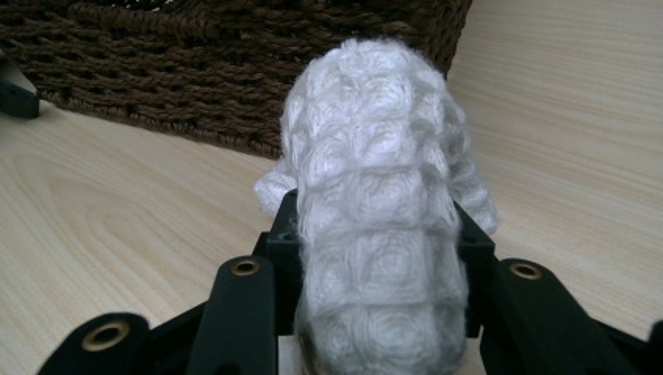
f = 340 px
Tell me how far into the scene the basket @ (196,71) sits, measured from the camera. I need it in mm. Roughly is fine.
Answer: 164 mm, roughly.
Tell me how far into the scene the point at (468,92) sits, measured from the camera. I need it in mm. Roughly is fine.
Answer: 215 mm, roughly.
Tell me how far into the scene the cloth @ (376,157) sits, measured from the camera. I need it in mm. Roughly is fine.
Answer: 69 mm, roughly.
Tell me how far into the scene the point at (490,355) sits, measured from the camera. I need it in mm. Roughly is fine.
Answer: 69 mm, roughly.
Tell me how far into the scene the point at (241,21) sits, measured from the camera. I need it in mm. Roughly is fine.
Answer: 132 mm, roughly.
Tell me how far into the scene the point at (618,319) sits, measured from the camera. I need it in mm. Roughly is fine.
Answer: 126 mm, roughly.
